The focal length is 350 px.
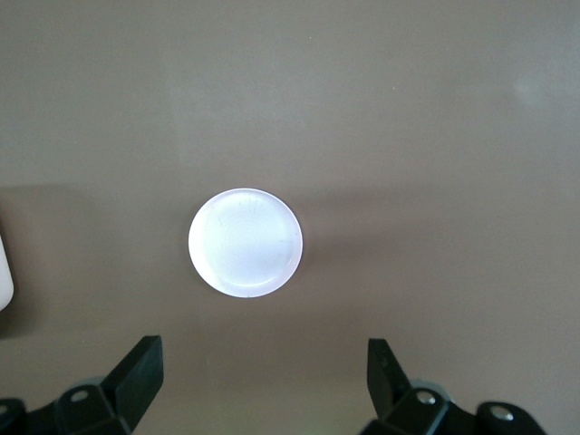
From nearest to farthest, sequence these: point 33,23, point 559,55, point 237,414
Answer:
1. point 33,23
2. point 559,55
3. point 237,414

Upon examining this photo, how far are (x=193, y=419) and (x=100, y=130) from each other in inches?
21.22

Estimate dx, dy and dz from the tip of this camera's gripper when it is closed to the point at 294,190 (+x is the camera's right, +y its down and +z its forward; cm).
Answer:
(1.5, -10.6, 41.3)

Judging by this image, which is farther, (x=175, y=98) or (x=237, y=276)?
(x=237, y=276)

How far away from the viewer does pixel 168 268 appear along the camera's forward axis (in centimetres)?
59.5

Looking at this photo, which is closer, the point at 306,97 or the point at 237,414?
the point at 306,97

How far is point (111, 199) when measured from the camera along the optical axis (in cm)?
56.8

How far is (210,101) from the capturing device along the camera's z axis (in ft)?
1.786

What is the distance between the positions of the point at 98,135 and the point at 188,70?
176 mm

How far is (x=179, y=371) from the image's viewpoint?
0.633 metres

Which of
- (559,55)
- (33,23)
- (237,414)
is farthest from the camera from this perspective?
(237,414)

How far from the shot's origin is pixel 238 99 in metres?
0.545

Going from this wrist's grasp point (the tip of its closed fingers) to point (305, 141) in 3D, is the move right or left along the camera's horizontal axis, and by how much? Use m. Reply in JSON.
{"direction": "right", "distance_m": 0.033}

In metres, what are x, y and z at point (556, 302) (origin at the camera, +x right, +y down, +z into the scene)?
(0.483, 0.152, 0.634)

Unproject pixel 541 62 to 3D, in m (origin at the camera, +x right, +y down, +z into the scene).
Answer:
(0.395, -0.249, 0.551)

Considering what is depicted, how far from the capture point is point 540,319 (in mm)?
640

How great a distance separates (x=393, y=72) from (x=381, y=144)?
0.369 ft

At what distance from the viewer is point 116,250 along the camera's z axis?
23.05 inches

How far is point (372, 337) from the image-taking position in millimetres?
633

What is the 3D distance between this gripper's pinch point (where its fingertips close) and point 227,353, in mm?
511

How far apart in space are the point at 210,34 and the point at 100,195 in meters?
0.308

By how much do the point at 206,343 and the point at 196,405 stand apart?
12.8cm

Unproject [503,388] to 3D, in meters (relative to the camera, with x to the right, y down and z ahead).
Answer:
(0.404, 0.324, 0.665)

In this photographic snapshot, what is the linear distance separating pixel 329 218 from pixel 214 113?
0.250 m

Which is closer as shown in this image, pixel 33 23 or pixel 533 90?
pixel 33 23

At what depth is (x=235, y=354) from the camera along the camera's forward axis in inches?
24.82

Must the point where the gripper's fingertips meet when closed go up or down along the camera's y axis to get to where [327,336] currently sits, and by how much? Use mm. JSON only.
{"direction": "down", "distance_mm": 152}
